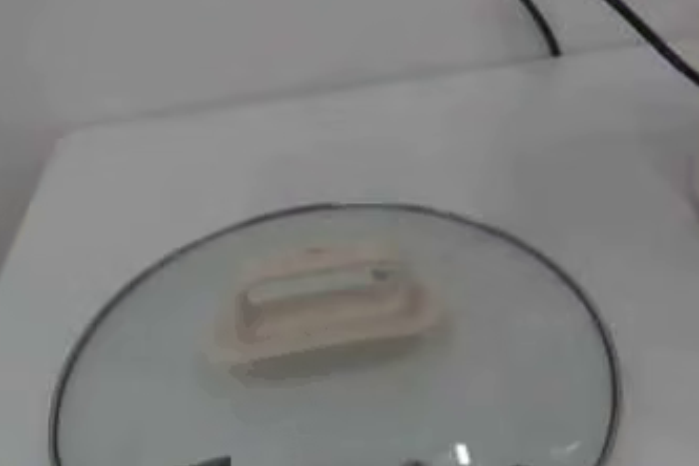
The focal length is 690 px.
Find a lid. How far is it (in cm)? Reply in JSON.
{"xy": [357, 347], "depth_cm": 35.0}
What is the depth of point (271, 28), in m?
0.579
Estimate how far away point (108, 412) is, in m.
0.338
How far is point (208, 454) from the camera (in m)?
0.312
